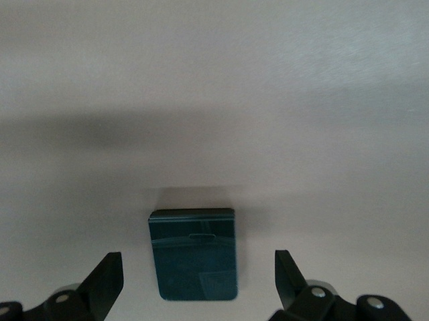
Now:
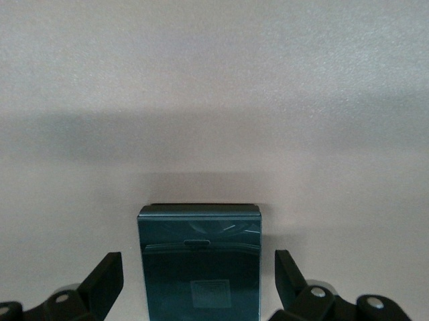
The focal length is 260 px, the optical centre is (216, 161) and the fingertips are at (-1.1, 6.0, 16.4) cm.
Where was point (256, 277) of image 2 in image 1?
[233, 260]
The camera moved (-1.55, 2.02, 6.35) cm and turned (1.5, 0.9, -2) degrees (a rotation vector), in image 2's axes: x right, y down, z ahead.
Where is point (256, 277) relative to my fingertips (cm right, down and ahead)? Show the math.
Match in image 1: (233, 260)
Lens distortion: small
Corrected for the turn = (233, 260) rotated by (-1.5, -0.9, 2) degrees = (225, 268)
Disparity in x = 225 − 256 = -31 px
Pixels from centre = 225 − 216 = 9 px
Depth = (focal length × move right − pixels from centre × move ahead) / disparity = (260 × (-1.55) − 9 × 6.35) / (-31) = (-403 − 57.15) / (-31) = -460.15 / (-31) = 14.8 cm
Right of the camera = (x − centre x) × depth / focal length = (256 − 216) × 14.8 / 260 = 2.3 cm
Down from the camera = (y − centre y) × depth / focal length = (277 − 161) × 14.8 / 260 = 6.6 cm
From the fingertips = (right, down, depth) − fingertips = (2.3, 6.6, 14.8) − (-1.1, 6.0, 16.4) = (3.4, 0.6, -1.6) cm
Between the fingers? maybe
